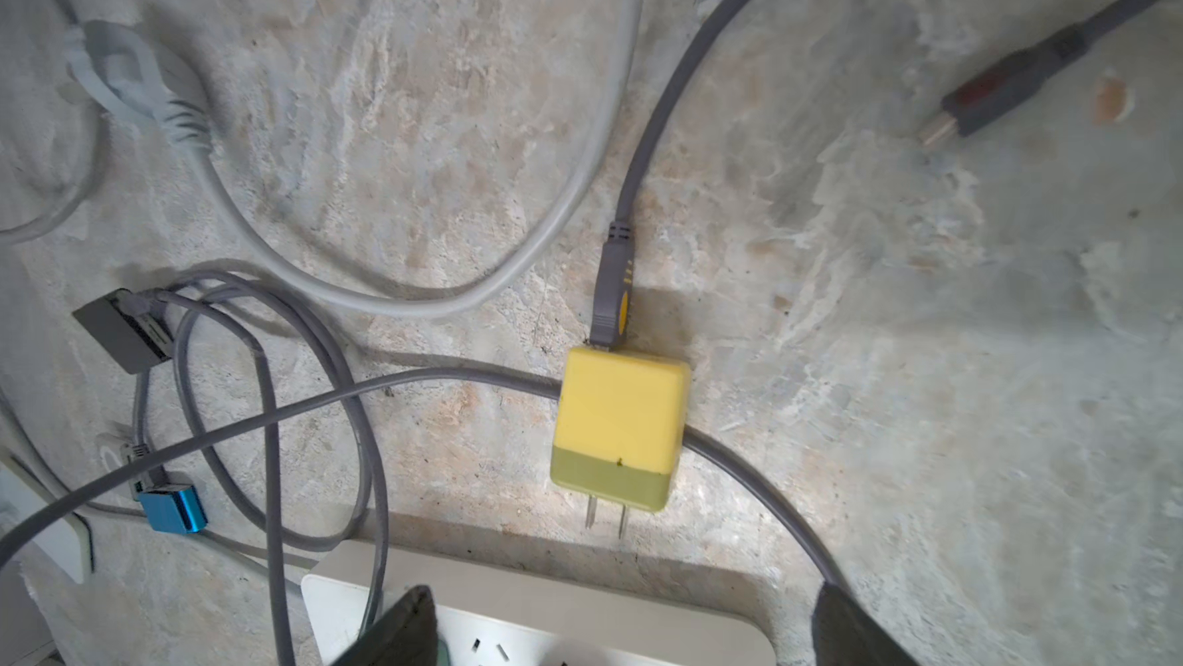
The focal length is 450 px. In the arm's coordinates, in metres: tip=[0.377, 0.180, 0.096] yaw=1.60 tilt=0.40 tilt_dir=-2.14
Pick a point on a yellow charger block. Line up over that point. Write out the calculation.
Yellow charger block: at (622, 405)
Where the gripper would land: (675, 480)
Gap right in the image ≈ -0.018 m
Gap up in the image ≈ 0.022 m
Image right, in the arm's axes = (cos(yaw), sin(yaw)) = (cos(1.60), sin(1.60)) = (-0.029, 1.000)
Image up, in the arm's axes = (-sin(yaw), cos(yaw)) = (-1.000, -0.029)
Move = gap right × image right + gap up × image up = -0.018 × (-0.029, 1.000) + 0.022 × (-1.000, -0.029) = (-0.021, -0.019) m
New position = tip + move = (0.377, 0.180) + (-0.021, -0.019) = (0.356, 0.161) m
Distance to move = √((-0.021)² + (-0.019)²) = 0.028 m
Lined up already (within 0.02 m)? 0.028 ≥ 0.02, so no
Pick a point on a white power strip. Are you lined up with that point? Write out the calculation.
White power strip: at (688, 663)
Where the gripper would land: (675, 480)
Gap right in the image ≈ 0.005 m
Gap up in the image ≈ -0.074 m
Image right, in the arm's axes = (cos(yaw), sin(yaw)) = (cos(1.60), sin(1.60)) = (-0.029, 1.000)
Image up, in the arm's axes = (-sin(yaw), cos(yaw)) = (-1.000, -0.029)
Move = gap right × image right + gap up × image up = 0.005 × (-0.029, 1.000) + (-0.074) × (-1.000, -0.029) = (0.074, 0.007) m
New position = tip + move = (0.377, 0.180) + (0.074, 0.007) = (0.451, 0.187) m
Distance to move = √(0.074² + 0.007²) = 0.074 m
Lined up (within 0.02 m)? 0.074 ≥ 0.02, so no
